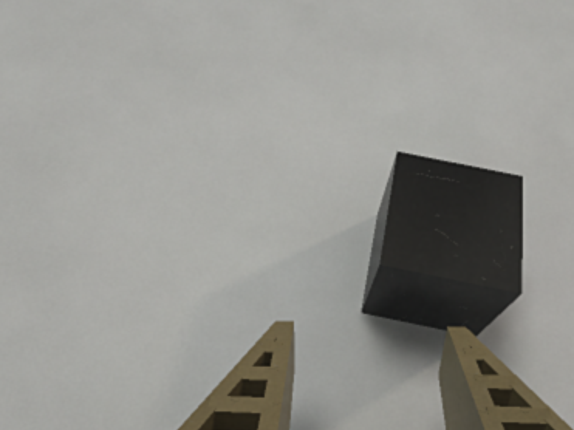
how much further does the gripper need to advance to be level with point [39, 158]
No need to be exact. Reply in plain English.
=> Roughly 0.07m ahead of the tips.
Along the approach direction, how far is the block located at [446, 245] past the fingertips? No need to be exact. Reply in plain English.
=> About 0.02m along the axis.
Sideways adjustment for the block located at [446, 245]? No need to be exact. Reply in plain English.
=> About 0.02m to the right.
